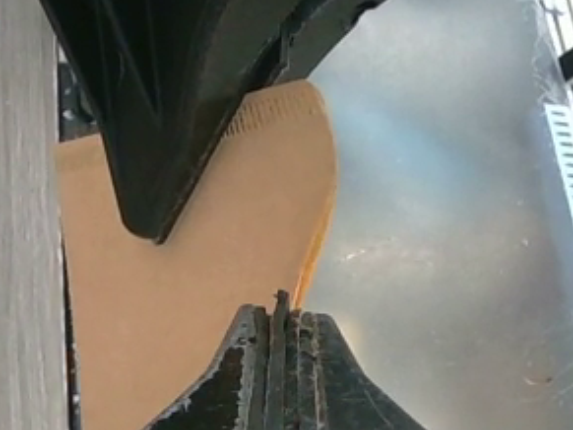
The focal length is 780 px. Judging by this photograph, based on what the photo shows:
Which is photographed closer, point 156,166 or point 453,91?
point 156,166

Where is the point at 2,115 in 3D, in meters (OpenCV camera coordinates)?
(-0.178, -0.062, 0.490)

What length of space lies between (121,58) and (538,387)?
0.54m

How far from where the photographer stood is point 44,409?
44.0cm

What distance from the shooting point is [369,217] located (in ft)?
1.97

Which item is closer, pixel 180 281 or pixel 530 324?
pixel 180 281

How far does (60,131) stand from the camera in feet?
1.66

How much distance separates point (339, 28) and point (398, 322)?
43.7cm

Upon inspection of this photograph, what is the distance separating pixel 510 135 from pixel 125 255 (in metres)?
0.58

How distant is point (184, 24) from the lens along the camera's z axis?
0.16m

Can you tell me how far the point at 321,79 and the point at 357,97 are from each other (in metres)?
0.03

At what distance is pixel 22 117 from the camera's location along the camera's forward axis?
19.51 inches

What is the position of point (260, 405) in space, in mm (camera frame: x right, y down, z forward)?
(-3, 24, 96)

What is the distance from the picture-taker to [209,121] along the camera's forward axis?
0.538 ft

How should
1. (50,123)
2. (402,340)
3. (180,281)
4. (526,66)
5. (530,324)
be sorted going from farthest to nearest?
(526,66) > (530,324) > (402,340) > (50,123) > (180,281)

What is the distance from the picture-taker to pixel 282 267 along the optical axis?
16.5cm

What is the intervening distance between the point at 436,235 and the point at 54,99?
312 mm

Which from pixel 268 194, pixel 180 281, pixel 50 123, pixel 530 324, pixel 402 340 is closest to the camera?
pixel 268 194

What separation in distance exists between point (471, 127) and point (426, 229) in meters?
0.12

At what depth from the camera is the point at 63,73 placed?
1.710 ft

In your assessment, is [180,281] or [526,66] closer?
[180,281]

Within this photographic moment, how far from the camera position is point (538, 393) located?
0.62m

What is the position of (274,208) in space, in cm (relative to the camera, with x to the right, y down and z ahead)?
(-0.2, -0.1, 16.6)
